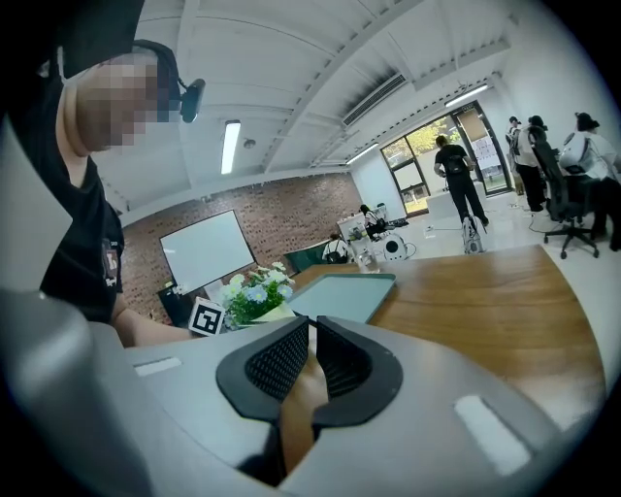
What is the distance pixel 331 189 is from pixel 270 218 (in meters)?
2.370

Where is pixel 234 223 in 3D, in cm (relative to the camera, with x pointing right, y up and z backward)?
(-121.7, 34.6, -210.2)

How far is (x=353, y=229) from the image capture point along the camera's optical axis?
47.1 cm

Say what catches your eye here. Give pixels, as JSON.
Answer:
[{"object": "flower", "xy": [254, 291]}, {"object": "bright doorway", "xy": [491, 167]}]

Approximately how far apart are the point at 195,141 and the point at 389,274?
2.879 meters

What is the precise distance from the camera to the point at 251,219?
121.81 inches

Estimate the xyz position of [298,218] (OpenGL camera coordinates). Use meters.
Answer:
(-0.380, 0.712, -3.781)

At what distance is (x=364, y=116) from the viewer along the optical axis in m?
2.180

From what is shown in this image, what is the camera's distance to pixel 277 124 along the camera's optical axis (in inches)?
85.74

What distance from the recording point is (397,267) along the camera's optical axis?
0.458m

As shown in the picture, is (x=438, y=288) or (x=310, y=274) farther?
(x=310, y=274)

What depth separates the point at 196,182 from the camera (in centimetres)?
240.8

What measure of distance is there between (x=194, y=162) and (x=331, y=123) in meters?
2.811

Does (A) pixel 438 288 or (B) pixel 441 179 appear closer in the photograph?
(A) pixel 438 288

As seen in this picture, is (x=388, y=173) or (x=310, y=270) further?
(x=388, y=173)

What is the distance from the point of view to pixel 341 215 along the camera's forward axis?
4686 millimetres

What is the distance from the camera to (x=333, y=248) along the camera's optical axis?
2718 millimetres

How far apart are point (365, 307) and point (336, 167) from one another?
5.444 meters
